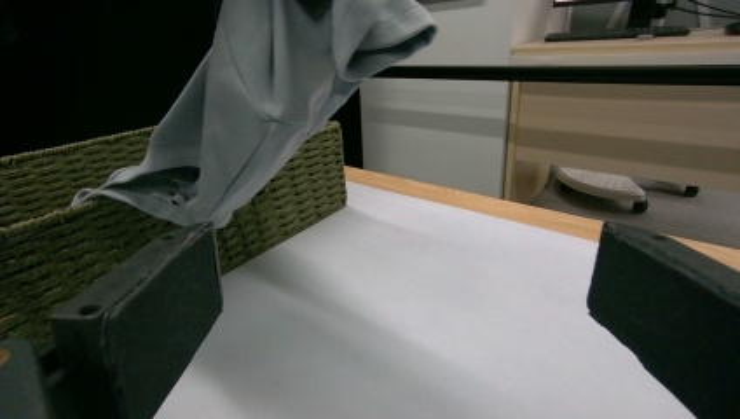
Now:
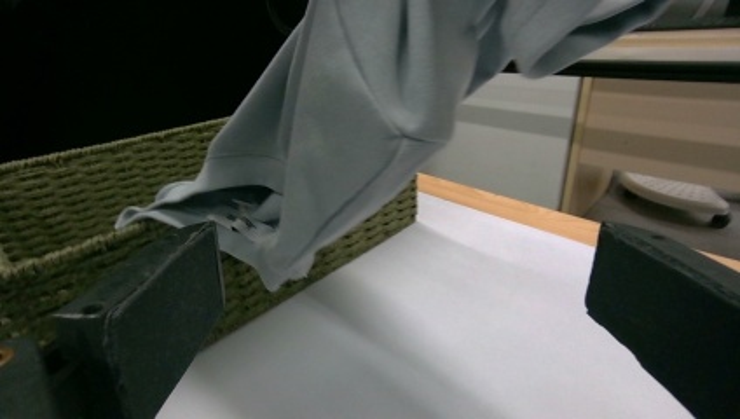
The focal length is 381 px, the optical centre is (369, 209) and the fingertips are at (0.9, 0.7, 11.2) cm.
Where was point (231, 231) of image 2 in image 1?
[171, 204]
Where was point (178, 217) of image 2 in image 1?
[127, 194]
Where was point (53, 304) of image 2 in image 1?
[18, 266]
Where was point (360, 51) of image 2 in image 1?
[241, 67]
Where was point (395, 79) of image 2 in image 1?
[267, 85]
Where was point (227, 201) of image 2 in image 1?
[169, 181]
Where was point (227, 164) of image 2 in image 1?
[166, 151]
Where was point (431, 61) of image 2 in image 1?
[288, 73]
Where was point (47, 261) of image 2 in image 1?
[13, 229]
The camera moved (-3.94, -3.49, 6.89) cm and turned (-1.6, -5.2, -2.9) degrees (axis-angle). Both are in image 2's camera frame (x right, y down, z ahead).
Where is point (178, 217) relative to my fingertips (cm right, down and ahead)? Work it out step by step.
Same point in image 1: (127, 194)
Lens distortion: small
With the camera's turn undone = (127, 194) rotated by (1.6, 5.2, 2.9) degrees = (174, 174)
Shift in y = 174 - 217 = -43 px
Pixels from centre = 174 - 209 = -35 px
Depth = (focal length * move down - pixels from centre * move ahead) / shift = (381 * (-3.49) - (-35) * 6.89) / (-43) = (-1329.69 - (-241.15)) / (-43) = -1088.54 / (-43) = 25.3 cm
Right of the camera = (x - centre x) * depth / focal length = (178 - 369) * 25.3 / 381 = -12.7 cm
Down from the camera = (y - centre y) * depth / focal length = (217 - 209) * 25.3 / 381 = 0.5 cm
From the fingertips = (right, down, depth) - fingertips = (-12.7, 0.5, 25.3) - (0.9, 0.7, 11.2) = (-13.6, -0.2, 14.1) cm
Between the fingers? no
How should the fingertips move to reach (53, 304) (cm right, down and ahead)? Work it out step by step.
Same point in image 1: (18, 266)
Lens distortion: small
With the camera's turn undone = (18, 266) rotated by (1.6, 5.2, 2.9) degrees = (76, 236)
Shift in y = 236 - 304 = -68 px
Pixels from centre = 236 - 209 = 27 px
Depth = (focal length * move down - pixels from centre * move ahead) / shift = (381 * (-3.49) - 27 * 6.89) / (-68) = (-1329.69 - 186.03) / (-68) = -1515.72 / (-68) = 22.3 cm
Right of the camera: about -18.7 cm
Down from the camera: about 5.7 cm
From the fingertips = (right, down, depth) - fingertips = (-18.7, 5.7, 22.3) - (0.9, 0.7, 11.2) = (-19.6, 5.0, 11.1) cm
Between the fingers? no
